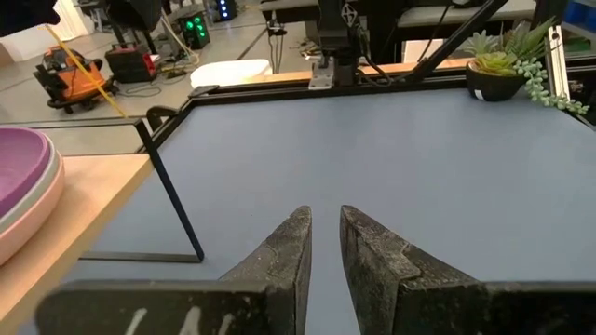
Query: how far till the fingertips are even with the pink plate seen at [27, 219]
Tell me briefly.
Result: Looks like 2.3 in.
Query: Does the pink plate seen at [27, 219] appear on the left or right relative to the tool tip? Tell me briefly.
Result: Left, judging by the image.
